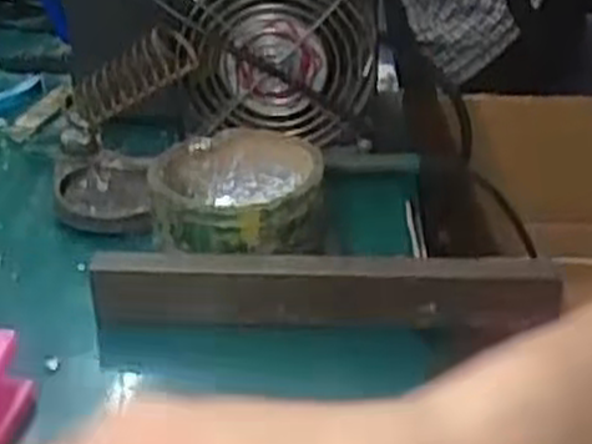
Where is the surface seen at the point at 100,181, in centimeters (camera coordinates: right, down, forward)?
(-11.6, -2.4, 57.9)

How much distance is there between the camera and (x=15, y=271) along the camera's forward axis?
0.508 meters

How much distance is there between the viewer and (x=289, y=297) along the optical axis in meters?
0.456

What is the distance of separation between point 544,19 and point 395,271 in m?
0.835

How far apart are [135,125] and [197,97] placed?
0.055 m

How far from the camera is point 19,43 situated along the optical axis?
0.706 metres

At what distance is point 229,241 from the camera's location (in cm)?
48.8

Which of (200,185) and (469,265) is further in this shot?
(200,185)

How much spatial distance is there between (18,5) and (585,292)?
521 mm

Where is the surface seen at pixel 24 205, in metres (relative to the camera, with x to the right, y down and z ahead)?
(-0.157, -0.010, 0.562)

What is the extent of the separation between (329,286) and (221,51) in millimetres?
193

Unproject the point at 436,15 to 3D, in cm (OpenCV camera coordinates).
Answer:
(16.7, -24.7, 119.0)

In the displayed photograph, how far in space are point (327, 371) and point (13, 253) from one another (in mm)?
179

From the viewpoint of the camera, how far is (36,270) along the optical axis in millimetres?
510

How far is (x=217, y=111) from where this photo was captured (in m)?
0.604

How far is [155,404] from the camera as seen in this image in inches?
9.13

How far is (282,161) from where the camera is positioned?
55.8 centimetres

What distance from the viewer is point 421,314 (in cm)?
45.9

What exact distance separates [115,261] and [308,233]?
0.100 meters
